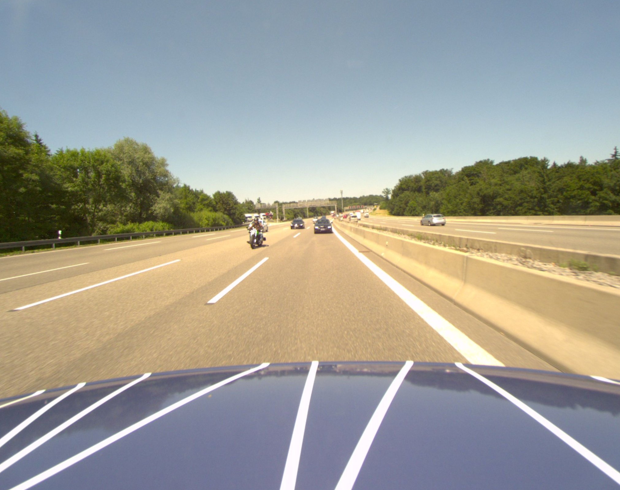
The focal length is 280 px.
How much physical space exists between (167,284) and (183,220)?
45220 mm

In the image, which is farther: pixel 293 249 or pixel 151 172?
pixel 151 172

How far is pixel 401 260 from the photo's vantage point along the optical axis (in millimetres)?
8238

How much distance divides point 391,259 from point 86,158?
32.6 m

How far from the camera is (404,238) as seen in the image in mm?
11984

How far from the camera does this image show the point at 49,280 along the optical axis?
29.1 ft

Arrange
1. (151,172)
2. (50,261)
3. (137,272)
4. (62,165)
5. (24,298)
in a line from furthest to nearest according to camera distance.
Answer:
(151,172)
(62,165)
(50,261)
(137,272)
(24,298)

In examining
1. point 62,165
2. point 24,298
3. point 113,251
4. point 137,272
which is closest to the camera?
point 24,298

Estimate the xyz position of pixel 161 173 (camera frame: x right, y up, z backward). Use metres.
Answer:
(-23.82, 11.51, -44.63)

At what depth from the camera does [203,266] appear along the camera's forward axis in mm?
10481

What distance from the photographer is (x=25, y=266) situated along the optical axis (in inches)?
483

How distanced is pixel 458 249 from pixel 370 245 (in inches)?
194

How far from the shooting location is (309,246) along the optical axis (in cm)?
1619

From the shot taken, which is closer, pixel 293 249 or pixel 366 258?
pixel 366 258

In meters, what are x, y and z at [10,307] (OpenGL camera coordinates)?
(-6.21, -1.27, -6.06)

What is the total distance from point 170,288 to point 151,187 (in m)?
44.6

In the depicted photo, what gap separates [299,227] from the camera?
129 ft

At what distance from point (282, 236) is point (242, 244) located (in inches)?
280

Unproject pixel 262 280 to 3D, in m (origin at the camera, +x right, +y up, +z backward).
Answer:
(-1.30, -0.94, -7.78)

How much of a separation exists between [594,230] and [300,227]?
29.5 m

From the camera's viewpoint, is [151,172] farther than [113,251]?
Yes

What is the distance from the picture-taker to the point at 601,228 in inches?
772

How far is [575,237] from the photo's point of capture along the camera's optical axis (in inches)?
580
